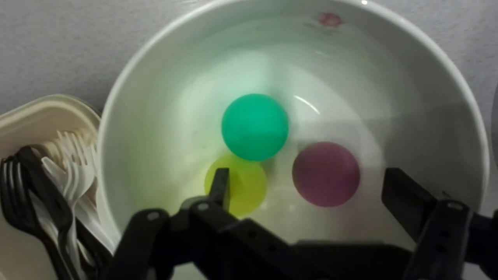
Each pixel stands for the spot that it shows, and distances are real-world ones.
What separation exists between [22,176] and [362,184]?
0.254 m

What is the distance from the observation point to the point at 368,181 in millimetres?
187

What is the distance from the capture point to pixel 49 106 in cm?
16.6

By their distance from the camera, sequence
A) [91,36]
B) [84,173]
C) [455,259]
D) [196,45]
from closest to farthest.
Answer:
[455,259] → [196,45] → [91,36] → [84,173]

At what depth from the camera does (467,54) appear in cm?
17.6

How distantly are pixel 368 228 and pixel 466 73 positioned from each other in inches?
4.54

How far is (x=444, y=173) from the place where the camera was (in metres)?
0.137

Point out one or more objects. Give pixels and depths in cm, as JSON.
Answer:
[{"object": "pink ball", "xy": [326, 175], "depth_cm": 18.6}, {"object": "bowl", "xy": [427, 93], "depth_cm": 12.3}]

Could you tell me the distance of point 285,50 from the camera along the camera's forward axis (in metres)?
0.156

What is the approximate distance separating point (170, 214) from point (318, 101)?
0.120 metres

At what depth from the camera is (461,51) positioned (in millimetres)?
176

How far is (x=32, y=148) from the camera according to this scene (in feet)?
0.732

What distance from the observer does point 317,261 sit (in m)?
0.084

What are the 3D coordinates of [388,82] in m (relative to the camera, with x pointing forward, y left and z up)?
(0.138, -0.067, 0.029)

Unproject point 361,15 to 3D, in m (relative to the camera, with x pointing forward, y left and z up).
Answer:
(0.108, -0.042, 0.047)

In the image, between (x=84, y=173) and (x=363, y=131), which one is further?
(x=84, y=173)

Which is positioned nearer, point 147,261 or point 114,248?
point 147,261

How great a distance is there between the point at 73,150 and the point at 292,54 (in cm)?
17.8
